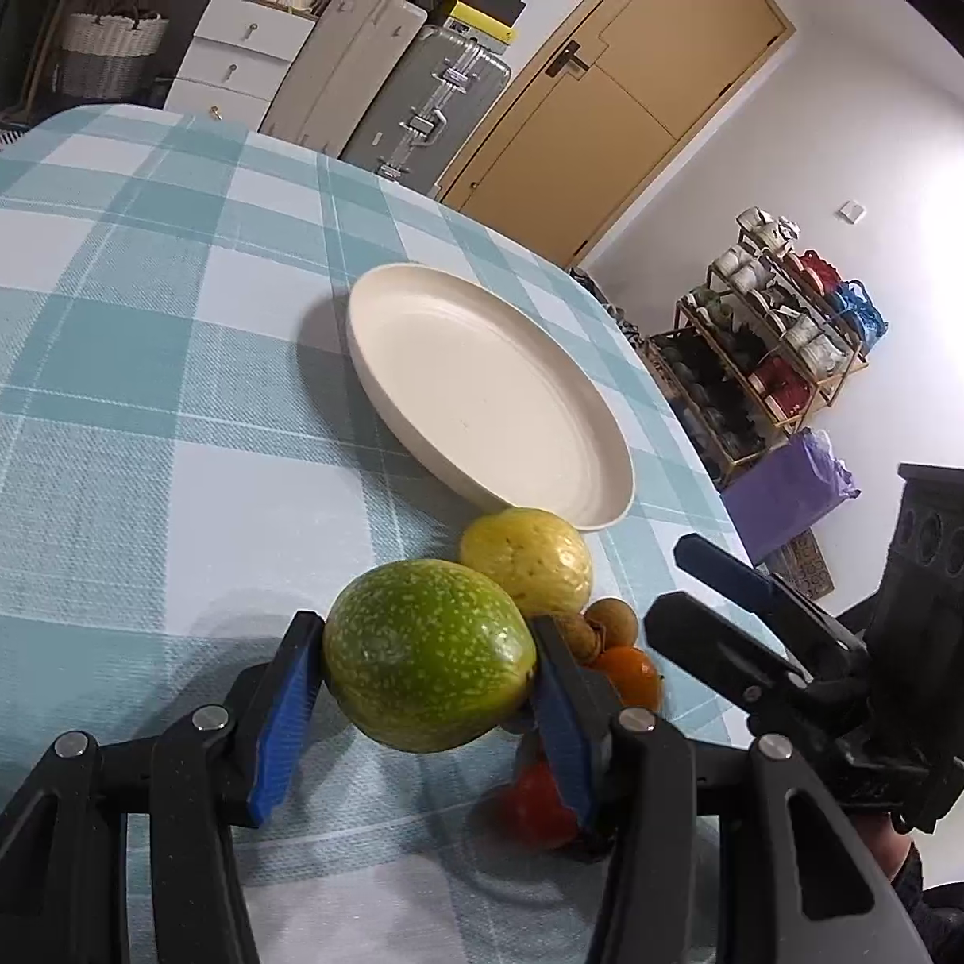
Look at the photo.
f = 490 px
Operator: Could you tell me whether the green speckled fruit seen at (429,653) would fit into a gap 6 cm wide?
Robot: yes
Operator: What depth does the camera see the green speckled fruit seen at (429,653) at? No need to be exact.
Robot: around 10 cm
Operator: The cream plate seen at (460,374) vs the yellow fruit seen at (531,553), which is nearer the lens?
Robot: the yellow fruit
